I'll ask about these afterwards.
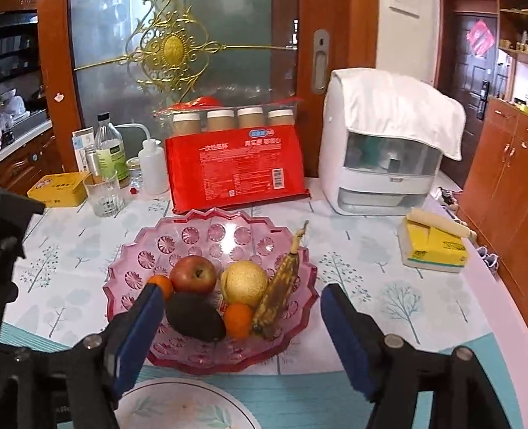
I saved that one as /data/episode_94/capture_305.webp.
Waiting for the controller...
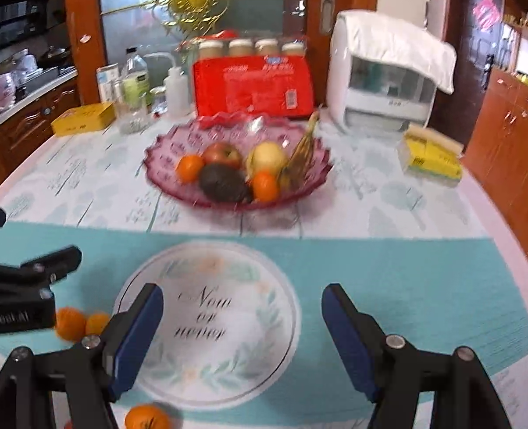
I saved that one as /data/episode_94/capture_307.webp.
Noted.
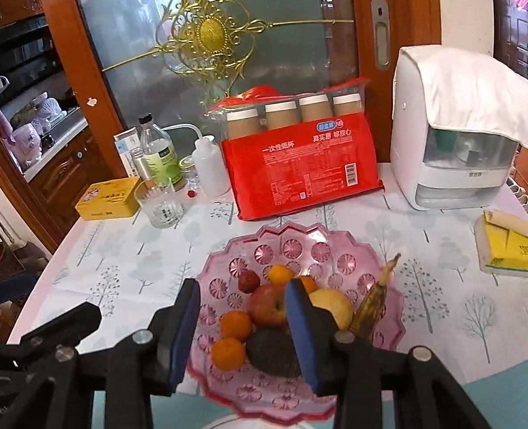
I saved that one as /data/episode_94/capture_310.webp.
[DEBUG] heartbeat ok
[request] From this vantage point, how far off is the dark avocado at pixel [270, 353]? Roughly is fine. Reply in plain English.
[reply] The camera is 274 mm from the dark avocado at pixel [270, 353].
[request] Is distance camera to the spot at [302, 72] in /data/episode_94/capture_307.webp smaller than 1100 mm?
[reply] yes
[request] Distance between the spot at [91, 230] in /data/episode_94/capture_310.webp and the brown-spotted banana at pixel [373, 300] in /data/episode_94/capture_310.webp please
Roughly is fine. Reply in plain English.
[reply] Somewhere around 630 mm.
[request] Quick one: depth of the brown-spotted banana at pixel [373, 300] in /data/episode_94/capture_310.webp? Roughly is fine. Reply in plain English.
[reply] Close to 278 mm.
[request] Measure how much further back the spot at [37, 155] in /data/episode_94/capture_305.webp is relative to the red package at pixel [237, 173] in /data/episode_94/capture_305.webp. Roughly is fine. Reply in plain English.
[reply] 676 mm.
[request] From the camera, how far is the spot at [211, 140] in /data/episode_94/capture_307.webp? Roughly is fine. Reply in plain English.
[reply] Depth: 469 mm.
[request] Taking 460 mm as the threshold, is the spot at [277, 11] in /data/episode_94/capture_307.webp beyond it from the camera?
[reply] yes
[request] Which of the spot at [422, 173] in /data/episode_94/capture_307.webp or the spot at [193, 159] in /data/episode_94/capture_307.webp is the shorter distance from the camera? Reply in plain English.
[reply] Pretty sure it's the spot at [193, 159] in /data/episode_94/capture_307.webp.
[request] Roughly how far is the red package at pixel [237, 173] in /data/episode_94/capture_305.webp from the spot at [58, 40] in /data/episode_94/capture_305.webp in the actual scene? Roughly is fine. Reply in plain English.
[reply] 637 mm
